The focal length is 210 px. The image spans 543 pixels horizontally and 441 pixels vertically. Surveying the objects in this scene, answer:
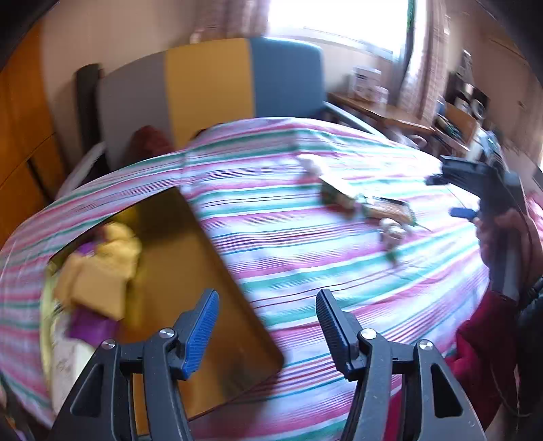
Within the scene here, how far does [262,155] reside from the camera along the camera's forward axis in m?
0.444

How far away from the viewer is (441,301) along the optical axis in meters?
0.212

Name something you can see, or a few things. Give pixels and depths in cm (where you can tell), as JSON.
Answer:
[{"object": "gold tray", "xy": [190, 271], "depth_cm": 24.9}, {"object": "purple packet", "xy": [88, 323]}, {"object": "white box", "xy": [67, 359]}]

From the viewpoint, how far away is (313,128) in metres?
0.471

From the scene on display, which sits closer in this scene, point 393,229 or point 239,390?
point 239,390

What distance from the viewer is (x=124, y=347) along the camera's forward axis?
6.4cm

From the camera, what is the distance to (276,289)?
0.775ft

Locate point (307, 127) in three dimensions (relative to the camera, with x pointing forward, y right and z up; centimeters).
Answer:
(46.5, 10.0, 27.3)

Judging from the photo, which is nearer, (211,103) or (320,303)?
(320,303)

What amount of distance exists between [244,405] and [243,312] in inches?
4.02

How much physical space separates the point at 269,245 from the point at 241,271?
0.174 feet

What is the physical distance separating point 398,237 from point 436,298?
0.112 meters

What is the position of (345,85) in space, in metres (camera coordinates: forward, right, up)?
(1.075, 0.539, 1.036)

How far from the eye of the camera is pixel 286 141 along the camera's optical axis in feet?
1.487

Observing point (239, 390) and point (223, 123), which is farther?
point (223, 123)

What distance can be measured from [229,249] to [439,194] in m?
0.534

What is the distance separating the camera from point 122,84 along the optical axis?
58.5 cm

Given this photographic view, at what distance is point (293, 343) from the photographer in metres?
0.193
